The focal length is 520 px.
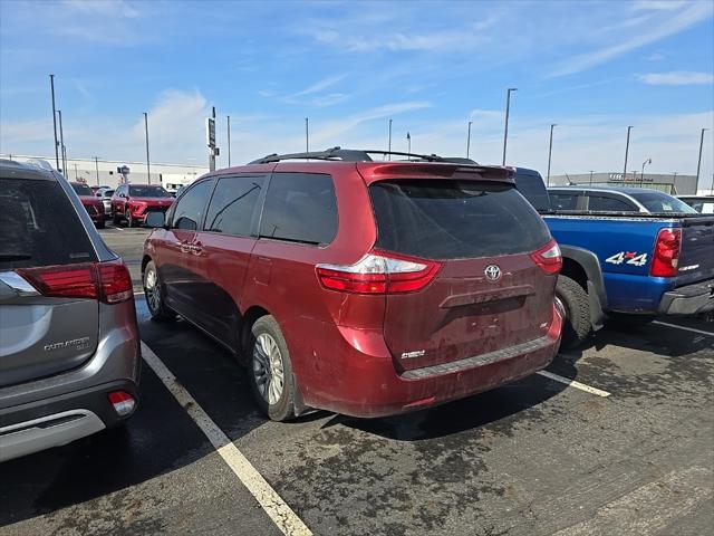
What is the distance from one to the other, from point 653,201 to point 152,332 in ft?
23.0

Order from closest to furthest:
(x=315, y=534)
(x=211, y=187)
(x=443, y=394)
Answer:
(x=315, y=534) → (x=443, y=394) → (x=211, y=187)

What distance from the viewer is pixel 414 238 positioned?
294 cm

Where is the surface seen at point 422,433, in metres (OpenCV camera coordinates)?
(0.45, 1.14, 3.56)

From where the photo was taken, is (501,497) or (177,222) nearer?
(501,497)

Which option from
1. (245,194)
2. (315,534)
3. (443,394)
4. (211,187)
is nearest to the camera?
(315,534)

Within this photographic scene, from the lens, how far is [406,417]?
12.5 ft

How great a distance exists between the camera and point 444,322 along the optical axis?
2.98m

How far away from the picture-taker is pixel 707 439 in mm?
3590

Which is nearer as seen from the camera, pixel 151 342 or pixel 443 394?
pixel 443 394

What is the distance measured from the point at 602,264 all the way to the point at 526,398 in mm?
1773

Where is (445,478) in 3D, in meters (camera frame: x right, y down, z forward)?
(0.52, 1.23, 3.02)

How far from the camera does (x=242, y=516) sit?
8.63ft

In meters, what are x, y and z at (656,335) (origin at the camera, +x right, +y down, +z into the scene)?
(3.59, 0.81, 6.20)

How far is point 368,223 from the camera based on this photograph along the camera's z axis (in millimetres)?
2885

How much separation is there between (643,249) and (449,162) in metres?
2.44

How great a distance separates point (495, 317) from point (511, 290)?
20cm

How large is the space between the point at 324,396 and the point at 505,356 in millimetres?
1178

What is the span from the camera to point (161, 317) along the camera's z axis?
242 inches

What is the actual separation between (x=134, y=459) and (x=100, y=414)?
0.71 m

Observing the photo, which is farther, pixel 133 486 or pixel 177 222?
pixel 177 222

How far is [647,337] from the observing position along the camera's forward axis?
20.0 ft

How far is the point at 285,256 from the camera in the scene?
329cm
